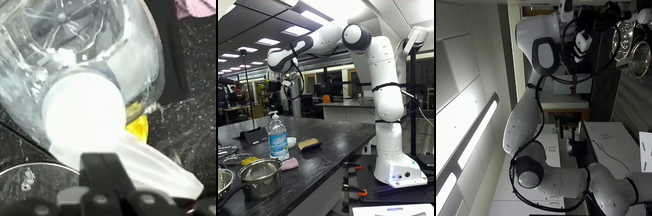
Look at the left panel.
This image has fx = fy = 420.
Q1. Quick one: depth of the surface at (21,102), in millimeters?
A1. 247 millimeters

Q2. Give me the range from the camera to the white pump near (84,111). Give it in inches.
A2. 7.8 inches

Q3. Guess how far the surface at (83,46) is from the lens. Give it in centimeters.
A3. 24.7 centimeters

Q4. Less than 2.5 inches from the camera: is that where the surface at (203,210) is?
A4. no

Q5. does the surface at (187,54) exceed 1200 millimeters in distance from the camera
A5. no

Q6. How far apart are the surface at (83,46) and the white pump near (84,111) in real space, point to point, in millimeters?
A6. 61 millimeters

